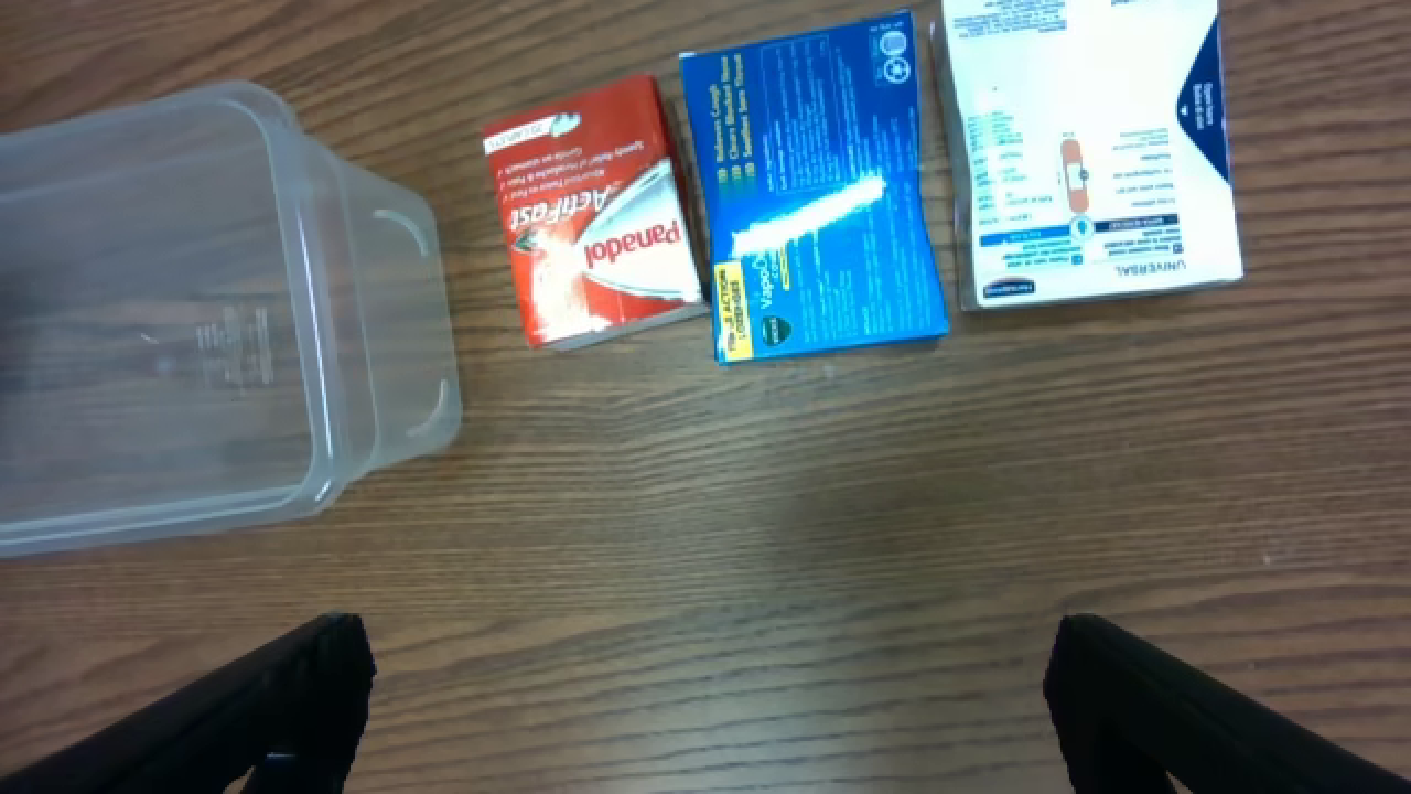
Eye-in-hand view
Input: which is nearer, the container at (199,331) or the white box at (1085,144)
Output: the white box
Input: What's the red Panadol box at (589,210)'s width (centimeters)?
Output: about 7.1 cm
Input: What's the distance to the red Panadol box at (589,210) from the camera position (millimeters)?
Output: about 265 mm
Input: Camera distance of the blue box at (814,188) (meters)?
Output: about 0.247 m
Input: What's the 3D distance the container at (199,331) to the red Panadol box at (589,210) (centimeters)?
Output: about 21.1 cm
